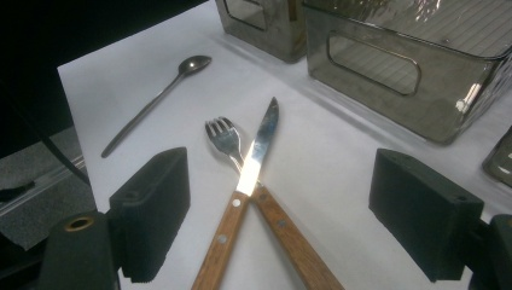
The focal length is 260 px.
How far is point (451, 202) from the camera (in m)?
0.063
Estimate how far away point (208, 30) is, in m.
0.401
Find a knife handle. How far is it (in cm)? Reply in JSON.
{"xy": [208, 278], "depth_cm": 15.9}
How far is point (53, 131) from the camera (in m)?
1.229
